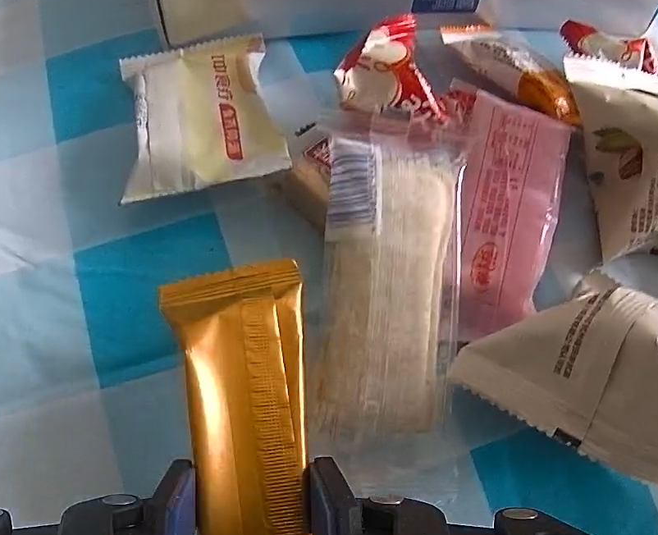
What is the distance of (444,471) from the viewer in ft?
0.625

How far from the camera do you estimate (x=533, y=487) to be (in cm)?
18.9

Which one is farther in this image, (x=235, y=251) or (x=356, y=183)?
(x=235, y=251)

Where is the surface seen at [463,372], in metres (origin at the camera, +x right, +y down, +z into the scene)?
(0.042, 0.032, 0.185)

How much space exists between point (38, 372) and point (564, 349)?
0.174 m

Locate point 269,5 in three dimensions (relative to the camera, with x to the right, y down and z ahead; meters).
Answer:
(-0.023, -0.116, 0.252)

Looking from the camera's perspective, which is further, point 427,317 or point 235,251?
point 235,251

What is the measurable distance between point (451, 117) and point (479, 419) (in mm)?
111

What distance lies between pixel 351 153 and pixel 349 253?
33mm

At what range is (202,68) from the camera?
24.9 centimetres

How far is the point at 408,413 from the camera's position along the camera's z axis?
6.97 inches

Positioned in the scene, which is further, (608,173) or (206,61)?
(206,61)

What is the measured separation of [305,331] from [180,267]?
0.052 m

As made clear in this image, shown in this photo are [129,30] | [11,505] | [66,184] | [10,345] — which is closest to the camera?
[11,505]

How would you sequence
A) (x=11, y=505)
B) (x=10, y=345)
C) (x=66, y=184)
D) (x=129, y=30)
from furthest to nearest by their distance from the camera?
(x=129, y=30) > (x=66, y=184) > (x=10, y=345) > (x=11, y=505)

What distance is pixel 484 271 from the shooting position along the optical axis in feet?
0.651

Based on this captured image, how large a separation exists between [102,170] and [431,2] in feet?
0.542

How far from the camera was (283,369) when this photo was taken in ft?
0.489

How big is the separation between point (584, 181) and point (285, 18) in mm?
148

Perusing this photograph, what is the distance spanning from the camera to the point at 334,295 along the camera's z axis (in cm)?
18.9

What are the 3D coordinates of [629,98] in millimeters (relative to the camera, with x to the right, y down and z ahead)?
(111, -63, 200)

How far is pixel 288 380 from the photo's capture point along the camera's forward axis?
148 mm

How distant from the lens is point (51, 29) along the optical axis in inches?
10.89
